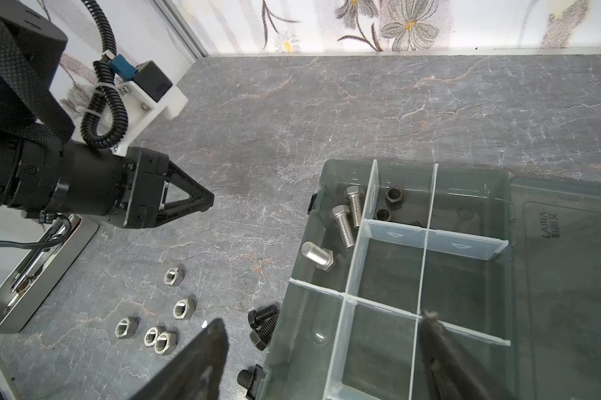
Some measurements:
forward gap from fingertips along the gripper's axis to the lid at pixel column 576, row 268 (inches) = 4.3
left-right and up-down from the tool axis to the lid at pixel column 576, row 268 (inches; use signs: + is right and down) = (+9.4, +2.5)
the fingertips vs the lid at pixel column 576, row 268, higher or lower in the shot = lower
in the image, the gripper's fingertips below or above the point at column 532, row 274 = below
